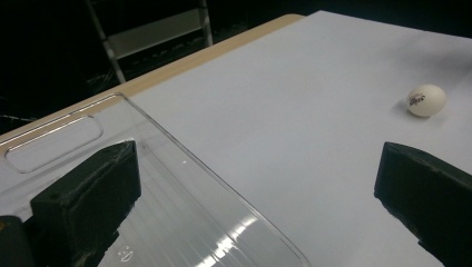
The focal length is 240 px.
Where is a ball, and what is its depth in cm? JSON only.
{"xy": [426, 100], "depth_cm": 28.9}
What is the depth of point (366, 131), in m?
0.304
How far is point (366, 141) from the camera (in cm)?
29.1
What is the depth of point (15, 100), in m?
1.260
